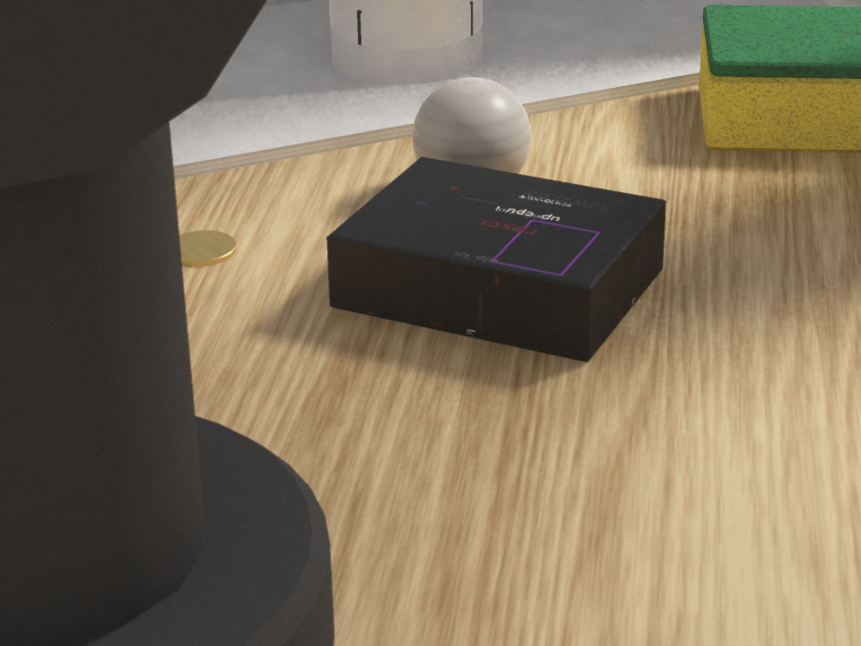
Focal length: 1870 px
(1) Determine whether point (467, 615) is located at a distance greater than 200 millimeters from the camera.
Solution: yes
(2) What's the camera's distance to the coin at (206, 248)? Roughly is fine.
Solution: 640 millimeters
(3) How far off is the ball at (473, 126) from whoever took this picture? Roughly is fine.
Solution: 651 millimeters
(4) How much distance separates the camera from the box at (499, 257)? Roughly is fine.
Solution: 576 millimeters
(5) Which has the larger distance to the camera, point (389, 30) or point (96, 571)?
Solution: point (389, 30)
